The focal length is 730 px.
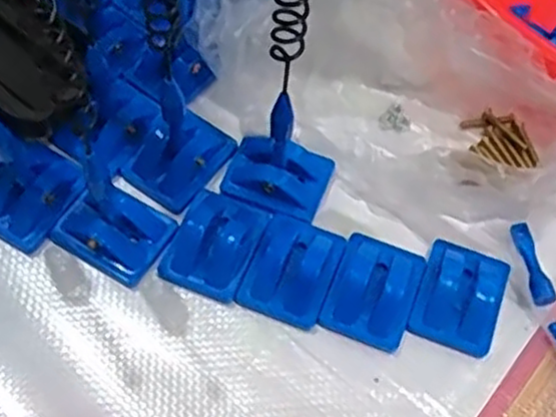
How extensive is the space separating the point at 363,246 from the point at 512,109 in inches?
4.32

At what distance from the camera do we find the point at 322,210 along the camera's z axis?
0.326m

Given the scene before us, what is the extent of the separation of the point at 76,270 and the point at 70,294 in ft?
0.034

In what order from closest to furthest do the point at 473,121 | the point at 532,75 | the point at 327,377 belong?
the point at 327,377 < the point at 532,75 < the point at 473,121

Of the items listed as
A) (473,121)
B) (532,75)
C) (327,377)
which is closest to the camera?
(327,377)

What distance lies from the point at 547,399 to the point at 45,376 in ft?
0.648

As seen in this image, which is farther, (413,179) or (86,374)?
(413,179)

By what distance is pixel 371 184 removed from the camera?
12.73 inches

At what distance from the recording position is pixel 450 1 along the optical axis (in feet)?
0.998

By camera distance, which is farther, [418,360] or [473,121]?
[473,121]

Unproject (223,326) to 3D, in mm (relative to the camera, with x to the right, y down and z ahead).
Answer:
(-22, 48, 298)

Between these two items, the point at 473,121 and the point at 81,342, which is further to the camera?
the point at 473,121

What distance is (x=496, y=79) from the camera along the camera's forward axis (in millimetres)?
328

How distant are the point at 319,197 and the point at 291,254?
3.8cm

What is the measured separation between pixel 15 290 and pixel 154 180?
0.073m

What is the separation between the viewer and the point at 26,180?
0.309 meters

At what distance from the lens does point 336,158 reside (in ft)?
1.084

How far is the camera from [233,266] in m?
0.300

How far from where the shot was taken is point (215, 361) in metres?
0.291

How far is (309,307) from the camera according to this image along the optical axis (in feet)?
0.974

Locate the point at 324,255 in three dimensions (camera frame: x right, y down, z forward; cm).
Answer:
(1.9, 1.9, 30.3)

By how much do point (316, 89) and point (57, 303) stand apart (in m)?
0.154

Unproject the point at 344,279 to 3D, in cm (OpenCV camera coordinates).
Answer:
(2.7, 2.9, 29.9)
